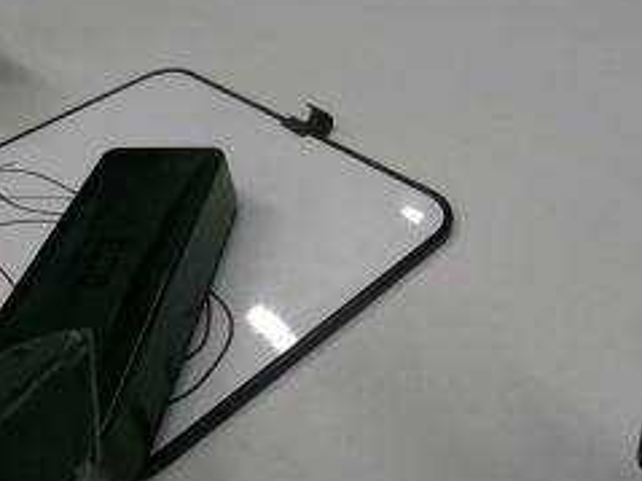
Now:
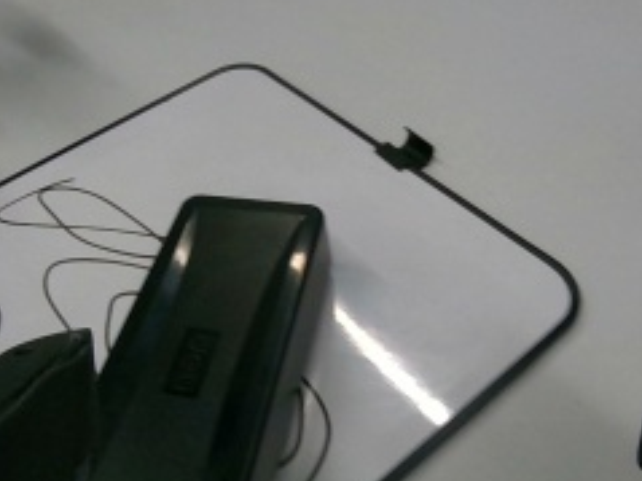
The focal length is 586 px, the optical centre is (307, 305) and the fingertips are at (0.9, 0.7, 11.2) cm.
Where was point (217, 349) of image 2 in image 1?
[125, 253]
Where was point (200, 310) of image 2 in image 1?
[112, 226]
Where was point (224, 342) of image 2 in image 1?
[131, 247]
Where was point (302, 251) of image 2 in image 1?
[203, 179]
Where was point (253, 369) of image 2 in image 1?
[155, 263]
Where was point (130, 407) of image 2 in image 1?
[47, 297]
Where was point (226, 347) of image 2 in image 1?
[134, 251]
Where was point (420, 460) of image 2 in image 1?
[308, 350]
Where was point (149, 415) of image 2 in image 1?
[64, 300]
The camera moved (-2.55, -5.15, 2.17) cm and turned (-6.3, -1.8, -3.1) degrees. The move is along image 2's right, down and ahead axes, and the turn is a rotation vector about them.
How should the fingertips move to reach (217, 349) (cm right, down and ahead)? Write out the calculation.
Same point in image 1: (125, 253)
Lens distortion: small
With the camera's turn undone = (125, 253) rotated by (6.3, 1.8, 3.1) degrees = (147, 179)
Shift in y = 179 - 349 = -170 px
Pixels from centre = 179 - 305 = -126 px
Depth = (focal length × move down - pixels from centre × move ahead) / shift = (586 × (-5.15) - (-126) × 2.17) / (-170) = (-3017.9 - (-273.42)) / (-170) = -2744.48 / (-170) = 16.1 cm
Right of the camera = (x - centre x) × depth / focal length = (217 - 307) × 16.1 / 586 = -2.5 cm
Down from the camera = (y - centre y) × depth / focal length = (349 - 305) × 16.1 / 586 = 1.2 cm
Offset = (right, down, depth) - fingertips = (-2.5, 1.2, 16.1) - (0.9, 0.7, 11.2) = (-3.4, 0.5, 4.9) cm
Is that point where the fingertips would close? no
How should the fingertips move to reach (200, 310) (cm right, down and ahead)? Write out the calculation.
Same point in image 1: (112, 226)
Lens distortion: small
With the camera's turn undone = (112, 226) rotated by (6.3, 1.8, 3.1) degrees = (135, 150)
Shift in y = 150 - 310 = -160 px
Pixels from centre = 150 - 305 = -155 px
Depth = (focal length × move down - pixels from centre × move ahead) / shift = (586 × (-5.15) - (-155) × 2.17) / (-160) = (-3017.9 - (-336.35)) / (-160) = -2681.55 / (-160) = 16.8 cm
Right of the camera = (x - centre x) × depth / focal length = (200 - 307) × 16.8 / 586 = -3.1 cm
Down from the camera = (y - centre y) × depth / focal length = (310 - 305) × 16.8 / 586 = 0.1 cm
Offset = (right, down, depth) - fingertips = (-3.1, 0.1, 16.8) - (0.9, 0.7, 11.2) = (-4.0, -0.6, 5.6) cm
Is that point where the fingertips would close? no
